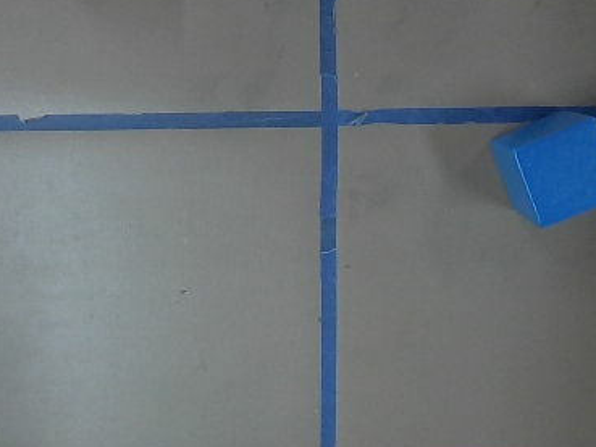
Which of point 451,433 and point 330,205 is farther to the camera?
point 451,433

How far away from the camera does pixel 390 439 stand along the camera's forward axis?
500 millimetres

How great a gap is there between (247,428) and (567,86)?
29.4 cm

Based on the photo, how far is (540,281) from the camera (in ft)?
1.569

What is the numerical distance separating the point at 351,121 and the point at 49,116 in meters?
0.183

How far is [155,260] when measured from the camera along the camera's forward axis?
47.0 centimetres

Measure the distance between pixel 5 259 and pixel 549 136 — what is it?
33.3 centimetres

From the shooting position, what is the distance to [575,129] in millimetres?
409

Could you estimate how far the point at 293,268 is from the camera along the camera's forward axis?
47.3 centimetres

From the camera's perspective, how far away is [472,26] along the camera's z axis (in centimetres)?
44.4

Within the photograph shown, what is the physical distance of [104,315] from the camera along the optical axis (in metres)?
0.477

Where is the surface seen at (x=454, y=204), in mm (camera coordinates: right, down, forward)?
(97, -12, 466)

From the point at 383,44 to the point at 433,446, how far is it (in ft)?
0.861

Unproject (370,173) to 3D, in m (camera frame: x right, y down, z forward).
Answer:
(0.044, -0.031, 0.461)

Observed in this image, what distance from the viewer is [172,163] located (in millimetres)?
458

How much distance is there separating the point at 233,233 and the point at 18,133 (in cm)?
14.4

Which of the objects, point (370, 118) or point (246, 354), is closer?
point (370, 118)

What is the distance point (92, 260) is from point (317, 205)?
14.5 centimetres

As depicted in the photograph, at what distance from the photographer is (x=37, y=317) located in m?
0.477

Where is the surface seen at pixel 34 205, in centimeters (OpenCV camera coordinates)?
(-16.3, -1.1, 46.1)

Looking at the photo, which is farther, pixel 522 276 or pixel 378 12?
pixel 522 276
